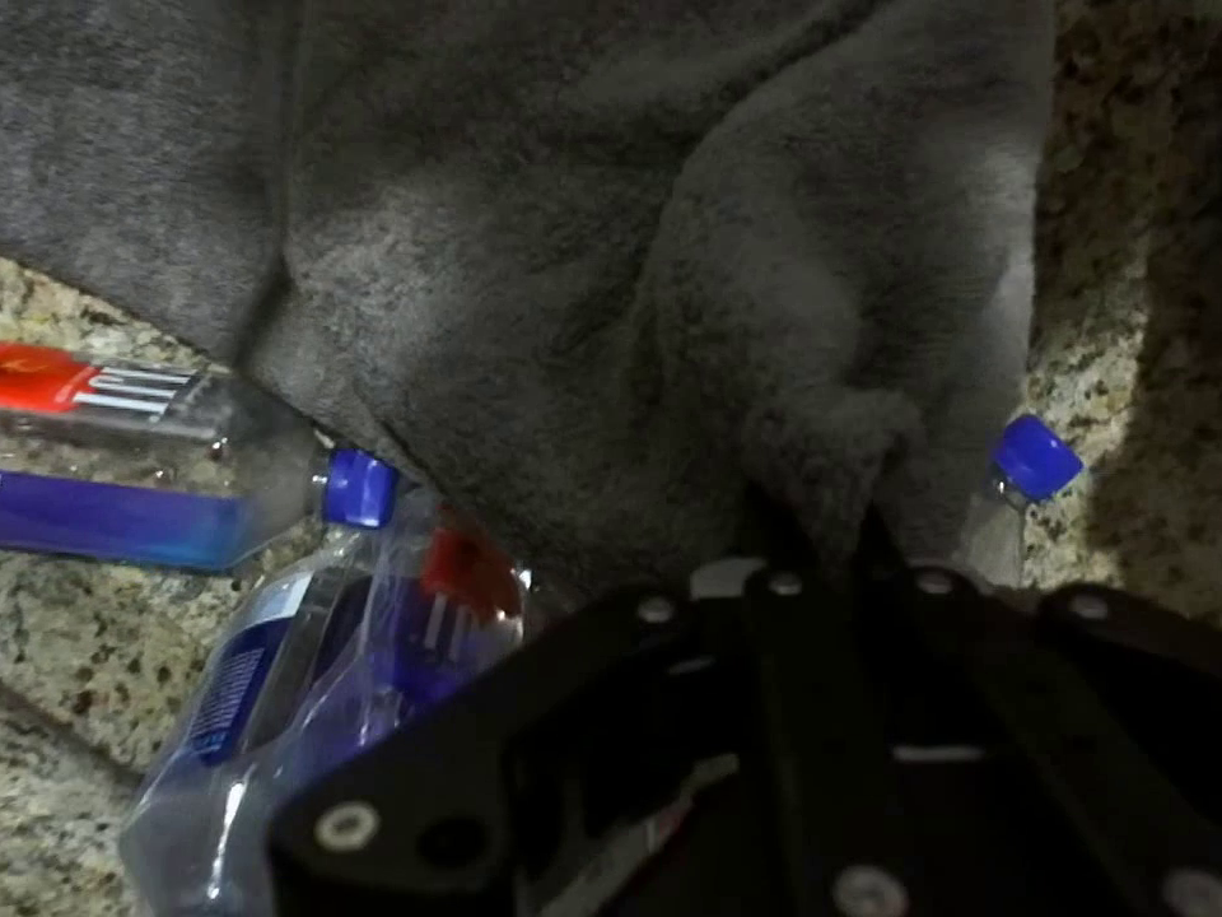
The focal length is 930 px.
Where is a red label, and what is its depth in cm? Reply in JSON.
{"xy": [17, 381], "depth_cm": 30.6}
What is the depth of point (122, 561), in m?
0.34
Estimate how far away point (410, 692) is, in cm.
34.2
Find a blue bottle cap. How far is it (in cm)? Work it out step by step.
Position in the image: (1036, 455)
Endpoints: (1010, 482), (1055, 437)
Size in pixels = √((1055 − 1010)² + (482 − 437)²) = 64 px
Physical size ≈ 2.4 cm
Distance from the camera = focal length × physical size / size in pixels = 930 × 2.4 / 64 = 34.9 cm
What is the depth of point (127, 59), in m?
0.29
